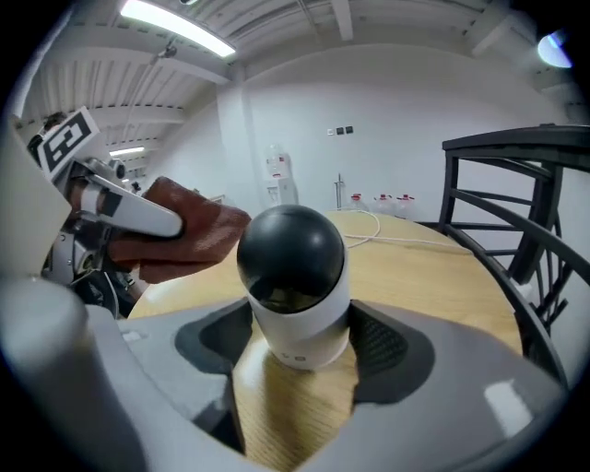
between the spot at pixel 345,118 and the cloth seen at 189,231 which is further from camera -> the spot at pixel 345,118
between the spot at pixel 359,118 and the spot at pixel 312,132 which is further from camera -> the spot at pixel 312,132
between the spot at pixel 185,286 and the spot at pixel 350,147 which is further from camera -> the spot at pixel 350,147
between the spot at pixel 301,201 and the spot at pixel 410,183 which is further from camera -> the spot at pixel 301,201
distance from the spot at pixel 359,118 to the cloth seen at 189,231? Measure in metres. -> 1.95 meters
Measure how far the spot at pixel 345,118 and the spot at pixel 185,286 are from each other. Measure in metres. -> 1.99 meters
